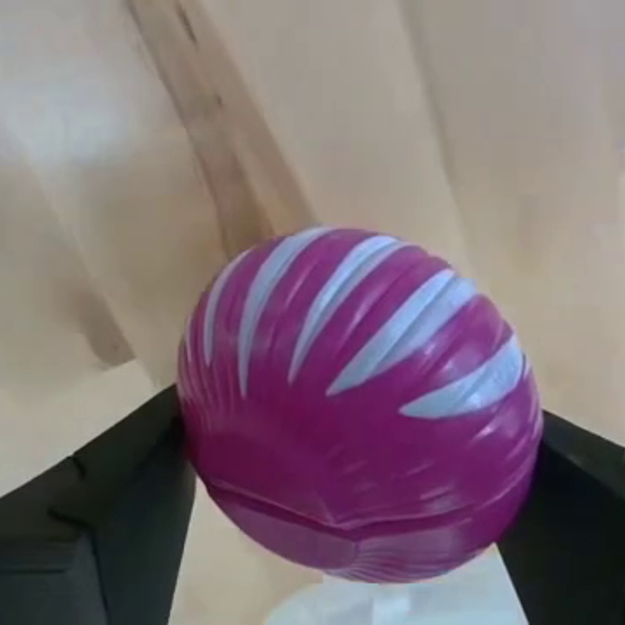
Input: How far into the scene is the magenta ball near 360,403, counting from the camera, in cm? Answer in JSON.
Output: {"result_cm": 7.2}
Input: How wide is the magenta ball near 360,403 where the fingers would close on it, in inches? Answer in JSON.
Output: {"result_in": 2.1}
